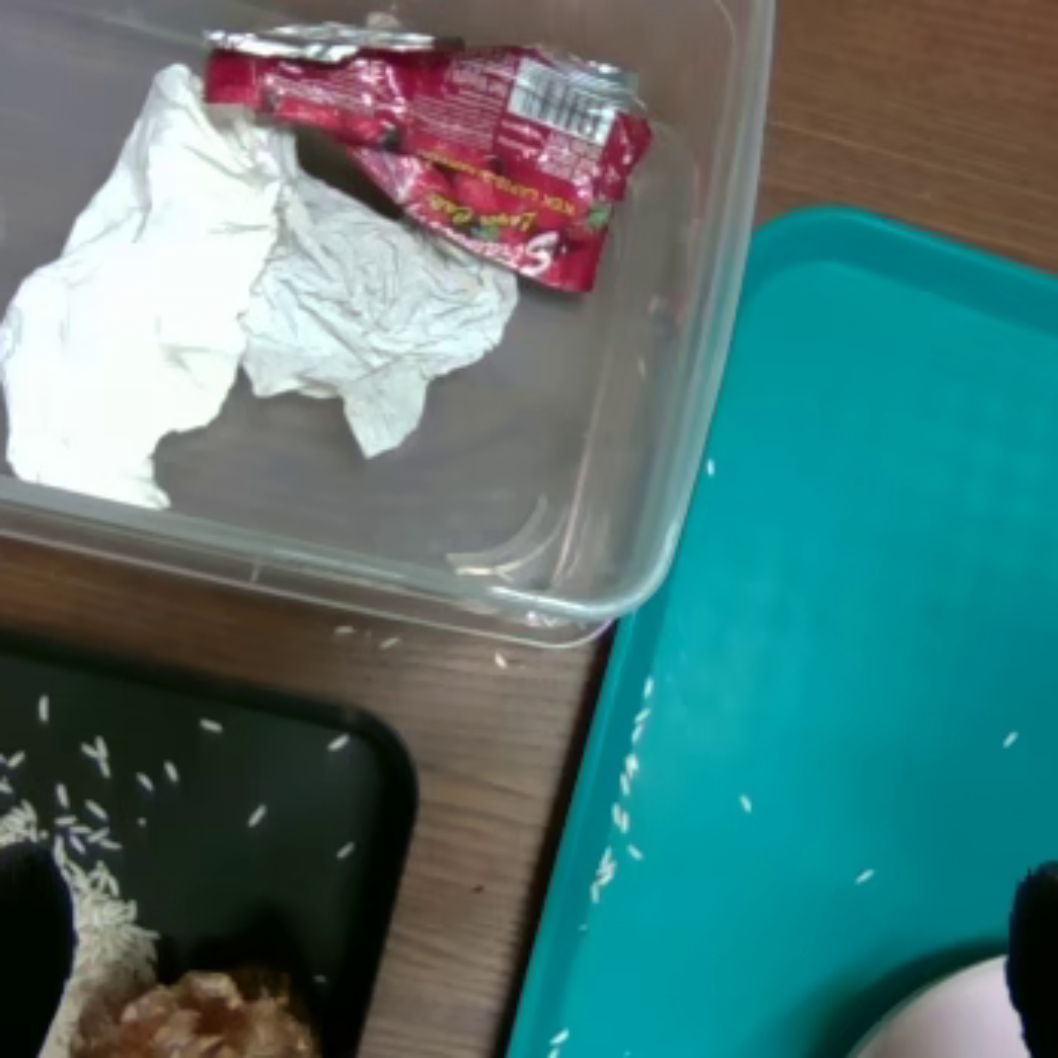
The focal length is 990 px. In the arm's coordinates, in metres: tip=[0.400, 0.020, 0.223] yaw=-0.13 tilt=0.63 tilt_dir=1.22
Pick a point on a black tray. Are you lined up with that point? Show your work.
Black tray: at (247, 895)
Spot straight below the gripper: (427, 762)
Gap right in the image ≈ -0.054 m
Gap up in the image ≈ -0.039 m
Image right, in the arm's axes = (cos(yaw), sin(yaw)) = (cos(-0.13), sin(-0.13)) = (0.992, -0.130)
Image up, in the arm's axes = (-sin(yaw), cos(yaw)) = (0.130, 0.992)
Move = gap right × image right + gap up × image up = -0.054 × (0.992, -0.130) + (-0.039) × (0.130, 0.992) = (-0.059, -0.032) m
Target = tip + move = (0.400, 0.020) + (-0.059, -0.032) = (0.341, -0.012) m
Distance to move = √((-0.059)² + (-0.032)²) = 0.067 m
Lined up (within 0.02 m)? 0.067 ≥ 0.02, so no
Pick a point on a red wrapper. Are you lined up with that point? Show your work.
Red wrapper: at (497, 135)
Spot straight below the gripper: (427, 762)
Gap right in the image ≈ 0.015 m
Gap up in the image ≈ 0.199 m
Image right, in the arm's axes = (cos(yaw), sin(yaw)) = (cos(-0.13), sin(-0.13)) = (0.992, -0.130)
Image up, in the arm's axes = (-sin(yaw), cos(yaw)) = (0.130, 0.992)
Move = gap right × image right + gap up × image up = 0.015 × (0.992, -0.130) + 0.199 × (0.130, 0.992) = (0.041, 0.195) m
Target = tip + move = (0.400, 0.020) + (0.041, 0.195) = (0.441, 0.215) m
Distance to move = √(0.041² + 0.195²) = 0.199 m
Lined up (within 0.02 m)? 0.199 ≥ 0.02, so no
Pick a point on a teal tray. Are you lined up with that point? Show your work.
Teal tray: at (1050, 621)
Spot straight below the gripper: (427, 762)
Gap right in the image ≈ 0.221 m
Gap up in the image ≈ 0.049 m
Image right, in the arm's axes = (cos(yaw), sin(yaw)) = (cos(-0.13), sin(-0.13)) = (0.992, -0.130)
Image up, in the arm's axes = (-sin(yaw), cos(yaw)) = (0.130, 0.992)
Move = gap right × image right + gap up × image up = 0.221 × (0.992, -0.130) + 0.049 × (0.130, 0.992) = (0.226, 0.020) m
Target = tip + move = (0.400, 0.020) + (0.226, 0.020) = (0.626, 0.040) m
Distance to move = √(0.226² + 0.020²) = 0.227 m
Lined up (within 0.02 m)? 0.227 ≥ 0.02, so no
